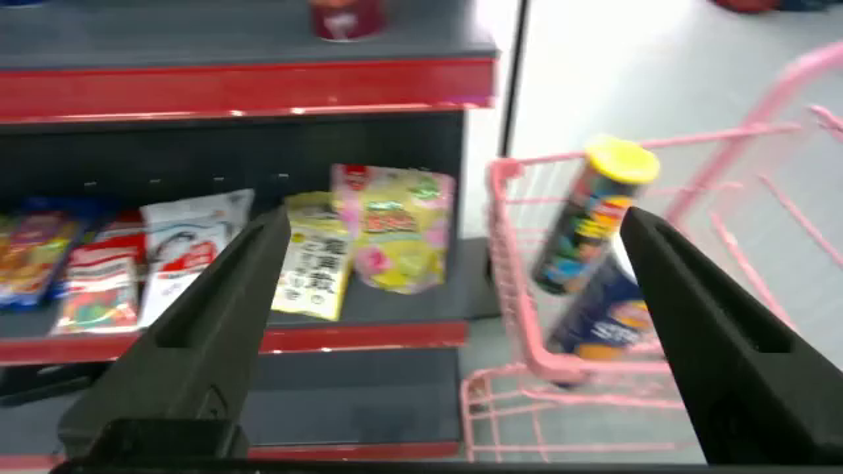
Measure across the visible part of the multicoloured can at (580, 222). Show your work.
Physical size ≈ 21.2 cm
Opposite edges: (538, 285), (634, 143)
Apparent size = √((634 - 538)² + (285 - 143)²) = 171 px
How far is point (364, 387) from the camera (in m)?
1.02
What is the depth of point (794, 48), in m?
2.49
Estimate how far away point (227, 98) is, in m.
0.36
